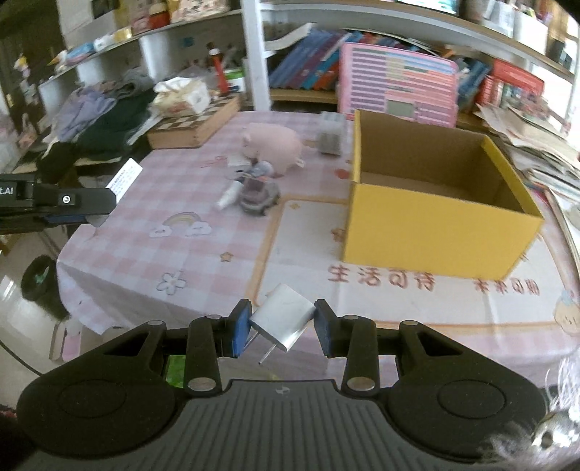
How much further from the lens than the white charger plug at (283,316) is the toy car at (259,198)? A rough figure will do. 25 centimetres
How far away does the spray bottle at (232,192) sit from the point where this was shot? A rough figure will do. 40 centimetres
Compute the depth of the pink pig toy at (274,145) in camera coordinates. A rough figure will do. 42 centimetres
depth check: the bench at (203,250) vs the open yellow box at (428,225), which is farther the bench
